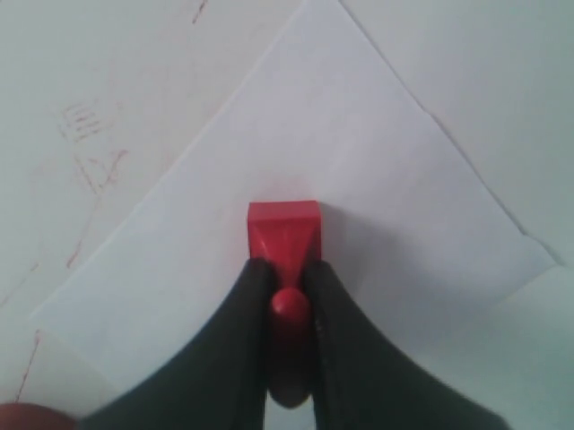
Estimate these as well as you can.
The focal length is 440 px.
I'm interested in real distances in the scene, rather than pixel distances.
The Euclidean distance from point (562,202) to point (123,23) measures 4.9 in.
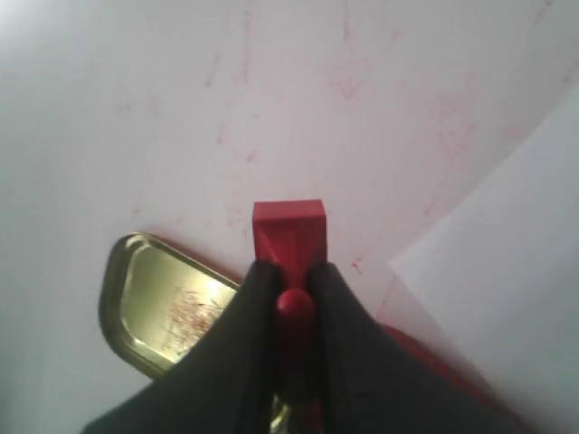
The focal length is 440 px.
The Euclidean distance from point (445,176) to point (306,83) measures 3.1 in.
